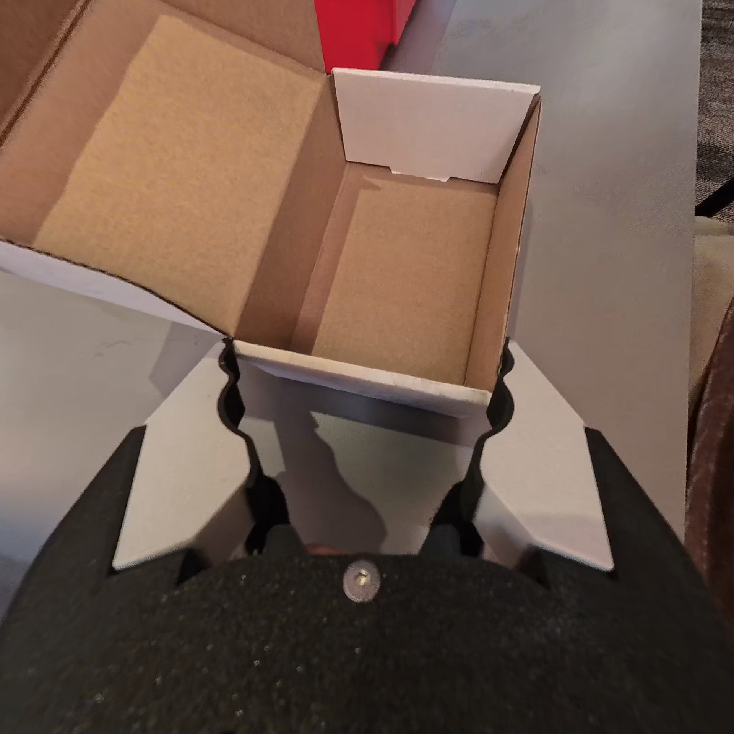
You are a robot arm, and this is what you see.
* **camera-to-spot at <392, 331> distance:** 0.177 metres.
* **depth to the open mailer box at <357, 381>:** 0.123 metres.
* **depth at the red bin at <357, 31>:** 0.198 metres.
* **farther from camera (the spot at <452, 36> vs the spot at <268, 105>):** The spot at <452, 36>.
